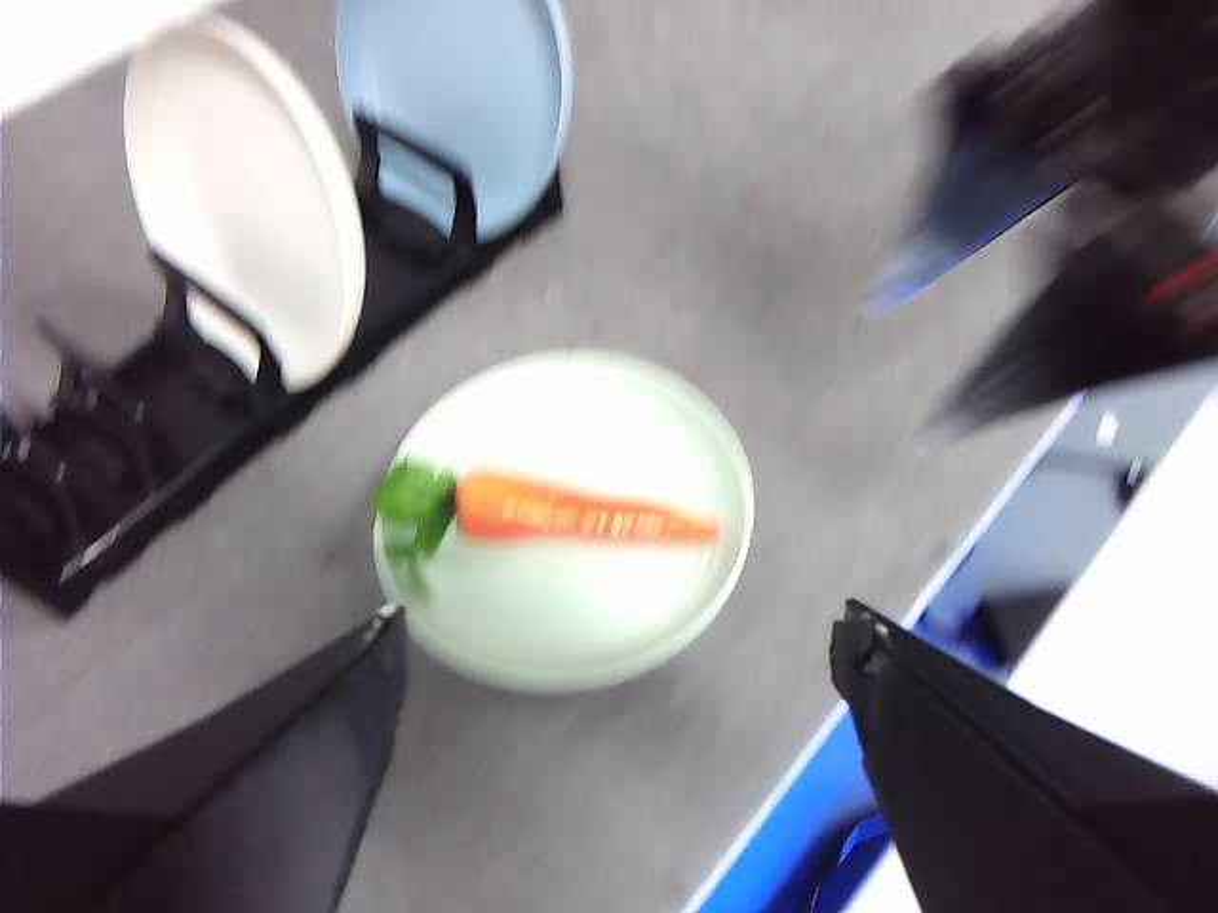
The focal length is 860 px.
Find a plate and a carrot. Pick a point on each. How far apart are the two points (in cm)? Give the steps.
Plate: at (543, 613), depth ≈ 45.4 cm
Carrot: at (501, 505), depth ≈ 45.8 cm
Difference across the image ≈ 6.1 cm
Depth difference = 45.8 - 45.4 = 0.4 cm
Total distance = sqrt(difference across the image^2 + depth difference^2) = sqrt(6.1^2 + 0.4^2) = 6.1 cm
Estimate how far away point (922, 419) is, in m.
0.516
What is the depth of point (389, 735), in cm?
12.3
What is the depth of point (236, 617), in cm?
46.2
